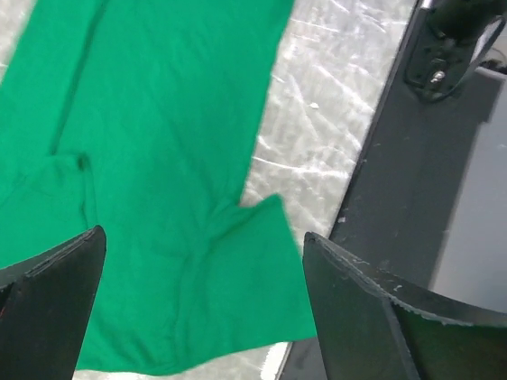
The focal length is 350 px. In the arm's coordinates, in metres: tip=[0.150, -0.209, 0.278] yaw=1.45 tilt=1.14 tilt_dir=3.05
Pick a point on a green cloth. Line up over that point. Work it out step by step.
Green cloth: at (121, 125)
Going straight down, the gripper lands at: (227, 271)
Gap right in the image ≈ -0.138 m
Gap up in the image ≈ 0.184 m
Image right, in the arm's axes = (cos(yaw), sin(yaw)) = (cos(1.45), sin(1.45)) = (0.121, 0.993)
Image up, in the arm's axes = (-sin(yaw), cos(yaw)) = (-0.993, 0.121)
Move = gap right × image right + gap up × image up = -0.138 × (0.121, 0.993) + 0.184 × (-0.993, 0.121) = (-0.199, -0.115) m
Target = tip + move = (0.150, -0.209) + (-0.199, -0.115) = (-0.049, -0.324) m
Length of the move = √((-0.199)² + (-0.115)²) = 0.230 m
Lined up before moving (within 0.02 m)? 0.230 ≥ 0.02, so no
